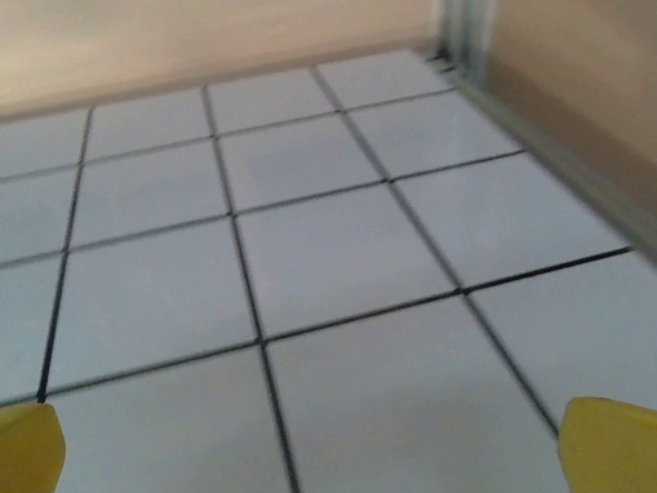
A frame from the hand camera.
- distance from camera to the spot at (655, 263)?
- Maybe 26.0 cm.
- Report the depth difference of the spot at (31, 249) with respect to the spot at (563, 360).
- It's 7.3 cm farther away.
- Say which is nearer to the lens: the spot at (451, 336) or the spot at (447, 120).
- Going with the spot at (451, 336).
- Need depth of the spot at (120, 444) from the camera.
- 19.9 cm or so.
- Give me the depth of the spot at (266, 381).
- Approximately 21.9 cm.
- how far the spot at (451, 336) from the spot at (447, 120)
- Looks like 19.9 cm.
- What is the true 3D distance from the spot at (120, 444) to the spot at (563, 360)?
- It comes to 18.5 cm.
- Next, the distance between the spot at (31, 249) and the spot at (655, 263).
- Just about 34.0 cm.
